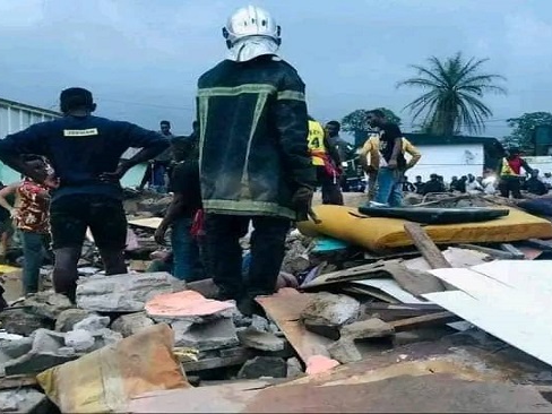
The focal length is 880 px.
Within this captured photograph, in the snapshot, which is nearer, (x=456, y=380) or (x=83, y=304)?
(x=456, y=380)

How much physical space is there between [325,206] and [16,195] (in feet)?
10.9

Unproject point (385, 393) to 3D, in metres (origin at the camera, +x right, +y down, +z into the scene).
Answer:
(0.34, 0.59, 2.76)

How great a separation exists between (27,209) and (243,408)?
224 inches

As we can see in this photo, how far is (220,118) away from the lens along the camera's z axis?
15.6 feet

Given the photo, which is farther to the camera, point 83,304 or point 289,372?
point 83,304

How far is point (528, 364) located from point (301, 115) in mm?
1832

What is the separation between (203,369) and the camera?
360 centimetres

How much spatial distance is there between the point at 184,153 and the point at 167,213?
449 mm

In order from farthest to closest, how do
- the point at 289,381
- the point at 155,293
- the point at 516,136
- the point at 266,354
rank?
the point at 516,136
the point at 155,293
the point at 266,354
the point at 289,381

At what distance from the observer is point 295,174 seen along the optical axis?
181 inches

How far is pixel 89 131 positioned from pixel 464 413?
3258mm

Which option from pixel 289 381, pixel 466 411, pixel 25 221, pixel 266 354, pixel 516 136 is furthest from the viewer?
pixel 516 136

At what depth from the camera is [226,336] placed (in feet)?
12.4

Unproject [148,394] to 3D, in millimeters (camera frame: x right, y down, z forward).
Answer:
(-413, 608, 2864)

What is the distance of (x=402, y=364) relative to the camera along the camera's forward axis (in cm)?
327

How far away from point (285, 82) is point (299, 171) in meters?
0.47

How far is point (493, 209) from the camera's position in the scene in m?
5.88

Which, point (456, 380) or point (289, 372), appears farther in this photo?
point (289, 372)

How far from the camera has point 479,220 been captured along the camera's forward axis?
18.5ft

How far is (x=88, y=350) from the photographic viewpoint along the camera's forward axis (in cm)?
354

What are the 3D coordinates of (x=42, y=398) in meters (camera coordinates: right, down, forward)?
(-0.82, 0.68, 3.12)

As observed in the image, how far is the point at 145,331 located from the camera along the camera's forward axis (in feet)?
10.6
